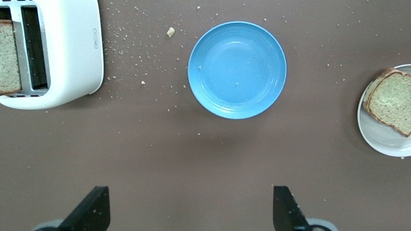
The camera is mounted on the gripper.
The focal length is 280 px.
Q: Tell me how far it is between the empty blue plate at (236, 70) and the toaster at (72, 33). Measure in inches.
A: 12.2
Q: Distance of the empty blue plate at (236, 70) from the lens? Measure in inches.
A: 22.7
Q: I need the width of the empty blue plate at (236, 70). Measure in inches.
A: 7.8
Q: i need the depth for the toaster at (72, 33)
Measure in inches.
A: 17.7
